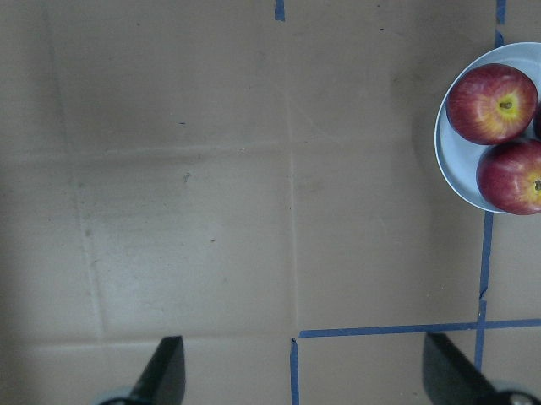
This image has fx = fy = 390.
Do we move right or left to line up with the plate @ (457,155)?
Right, judging by the image.

Say whether I should move up or down, in my camera's view, to point at the plate.
The gripper should go up.

How far does the arm still need to advance before the fingertips are even with the plate?
About 28.6 cm.

